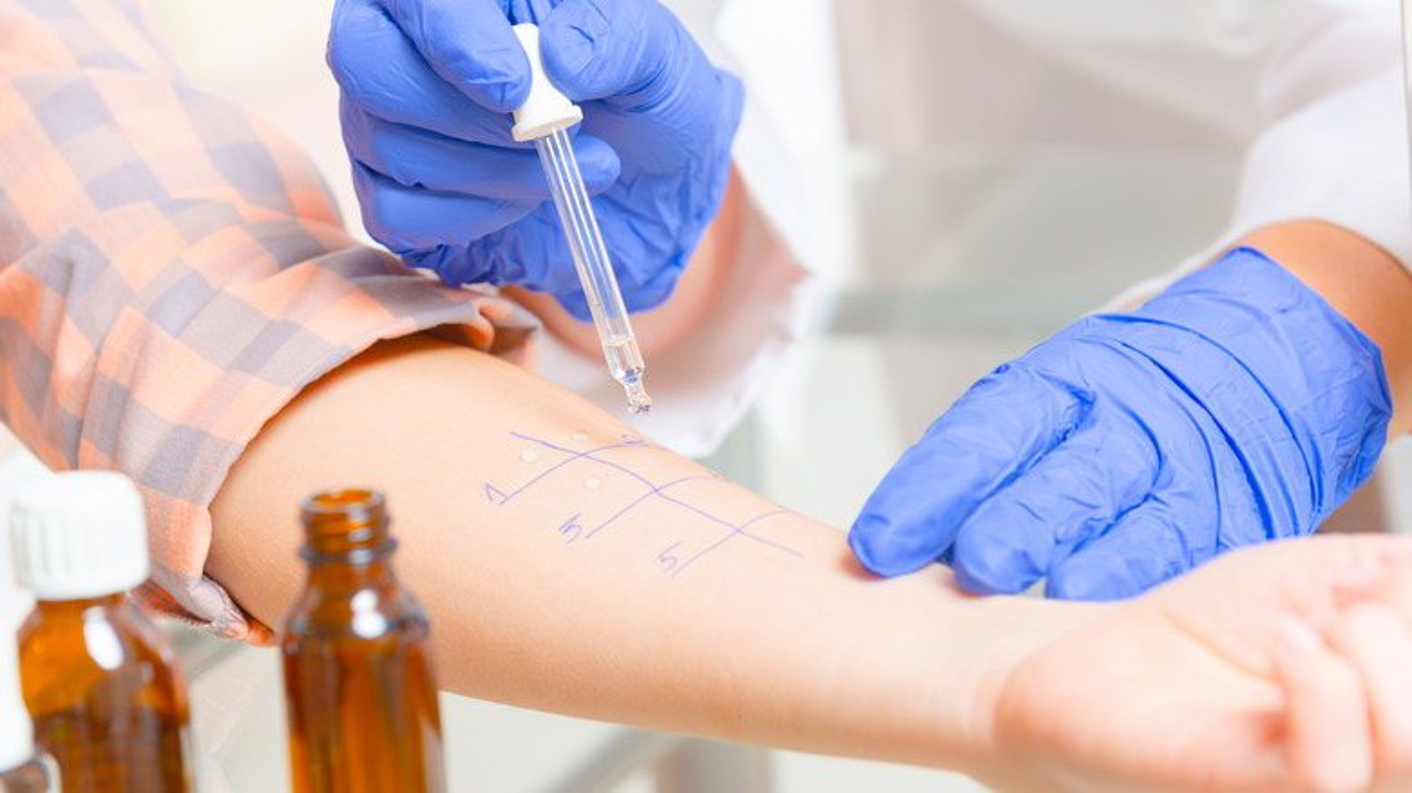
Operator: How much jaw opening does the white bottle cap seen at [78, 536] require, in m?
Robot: 0.025
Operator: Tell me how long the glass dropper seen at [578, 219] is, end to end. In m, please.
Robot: 0.115
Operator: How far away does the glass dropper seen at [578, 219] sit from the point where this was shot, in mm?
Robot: 547
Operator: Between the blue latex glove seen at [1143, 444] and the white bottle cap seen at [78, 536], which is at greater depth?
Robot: blue latex glove
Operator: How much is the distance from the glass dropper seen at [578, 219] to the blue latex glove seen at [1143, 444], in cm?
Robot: 17.0
